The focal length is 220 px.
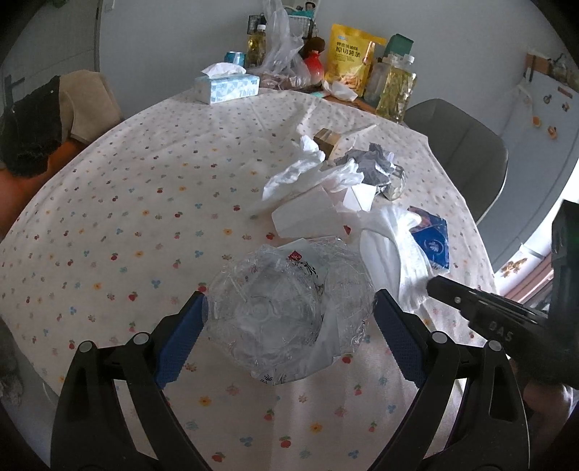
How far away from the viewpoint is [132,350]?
5.8 cm

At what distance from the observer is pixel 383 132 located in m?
0.46

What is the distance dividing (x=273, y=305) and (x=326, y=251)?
0.134 feet

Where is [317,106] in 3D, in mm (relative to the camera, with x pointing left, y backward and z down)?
(-70, -495, -316)

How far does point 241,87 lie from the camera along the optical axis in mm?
435

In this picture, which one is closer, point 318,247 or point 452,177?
point 318,247

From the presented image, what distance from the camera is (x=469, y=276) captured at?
200 millimetres

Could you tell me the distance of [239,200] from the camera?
21.5 cm

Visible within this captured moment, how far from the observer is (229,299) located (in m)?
0.10

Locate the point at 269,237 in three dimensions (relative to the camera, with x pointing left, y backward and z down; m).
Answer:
(0.017, -0.190, 0.005)

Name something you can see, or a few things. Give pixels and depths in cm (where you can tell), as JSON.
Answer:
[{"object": "clear bag", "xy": [282, 47]}, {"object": "white carton", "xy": [308, 214], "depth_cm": 16.8}, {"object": "grey chair", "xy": [467, 152], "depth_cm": 57.9}, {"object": "crushed clear plastic bottle", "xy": [286, 312]}, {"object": "floral tablecloth", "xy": [127, 217], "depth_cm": 17.6}, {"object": "tissue box", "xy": [228, 87], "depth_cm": 40.9}]

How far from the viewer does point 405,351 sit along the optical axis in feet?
0.24

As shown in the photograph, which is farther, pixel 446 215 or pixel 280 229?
pixel 446 215

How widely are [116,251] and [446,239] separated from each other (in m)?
0.33

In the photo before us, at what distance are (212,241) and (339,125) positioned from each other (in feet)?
1.24

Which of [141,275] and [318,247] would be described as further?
[141,275]

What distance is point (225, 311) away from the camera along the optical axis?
0.335 ft
